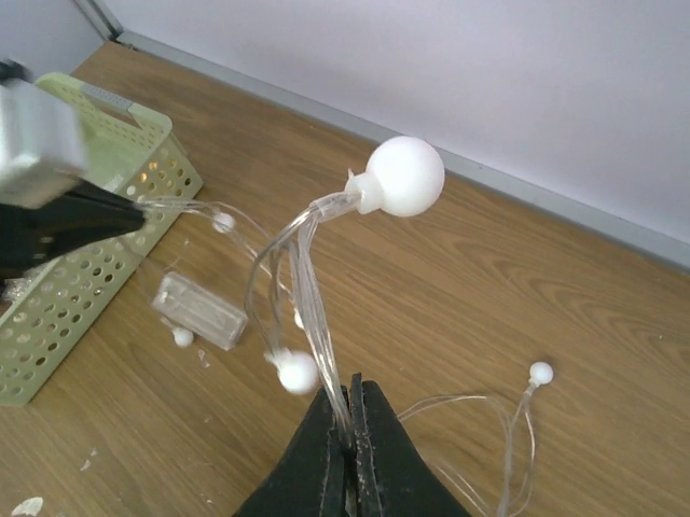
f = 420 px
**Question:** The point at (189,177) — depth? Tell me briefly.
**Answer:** Around 42.3 cm.

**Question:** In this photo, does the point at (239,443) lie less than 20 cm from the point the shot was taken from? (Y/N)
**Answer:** N

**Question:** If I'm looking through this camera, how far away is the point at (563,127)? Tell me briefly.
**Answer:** Somewhere near 32.3 cm.

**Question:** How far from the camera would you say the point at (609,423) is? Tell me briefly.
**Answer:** Depth: 28.4 cm.

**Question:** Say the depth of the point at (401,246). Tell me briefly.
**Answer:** Maybe 37.4 cm.

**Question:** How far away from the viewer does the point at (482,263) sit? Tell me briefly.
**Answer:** The point at (482,263) sits about 35.2 cm away.

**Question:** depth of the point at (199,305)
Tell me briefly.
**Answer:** Around 36.7 cm.

